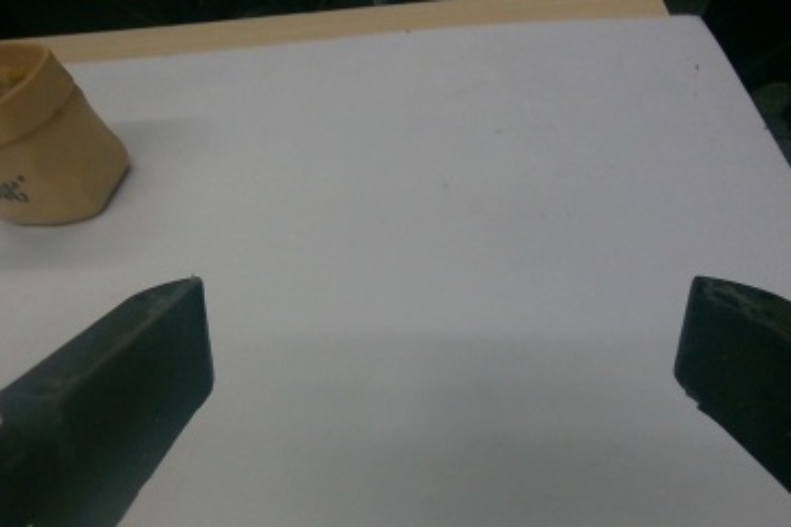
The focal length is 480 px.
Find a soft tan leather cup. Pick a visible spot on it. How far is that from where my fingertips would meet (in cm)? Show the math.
Where the fingertips would meet: pixel (434, 290), depth: about 11.2 cm
Soft tan leather cup: pixel (27, 150), depth: about 23.9 cm
Forward = object depth - fingertip depth = 23.9 - 11.2 = 12.7 cm
Right of the fingertips: about -19.5 cm
Down from the fingertips: about -6.3 cm
Distance = sqrt(forward^2 + right^2 + down^2) = sqrt(12.7^2 + (-19.5)^2 + (-6.3)^2) = 24.1 cm
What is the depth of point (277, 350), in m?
0.20
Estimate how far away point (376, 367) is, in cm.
19.3
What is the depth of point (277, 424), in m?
0.18
